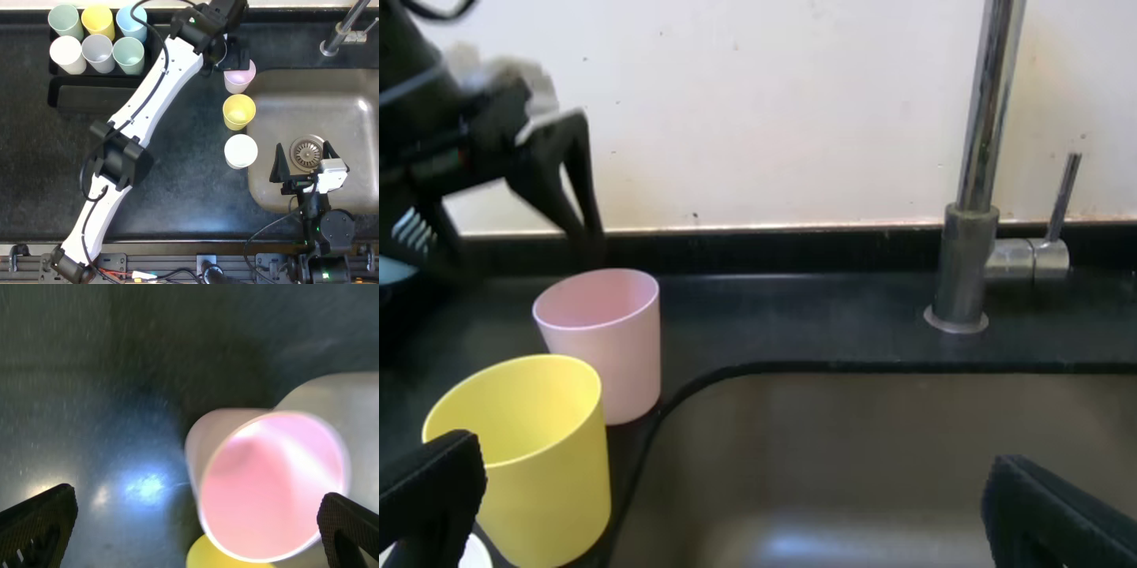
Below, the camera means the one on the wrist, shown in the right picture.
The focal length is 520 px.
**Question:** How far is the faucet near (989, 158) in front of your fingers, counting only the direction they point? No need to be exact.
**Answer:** roughly 286 mm

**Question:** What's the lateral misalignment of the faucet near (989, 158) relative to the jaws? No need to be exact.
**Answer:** right: 169 mm

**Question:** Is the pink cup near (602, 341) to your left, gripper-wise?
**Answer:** yes

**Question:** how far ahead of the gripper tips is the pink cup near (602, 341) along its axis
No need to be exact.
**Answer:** roughly 173 mm

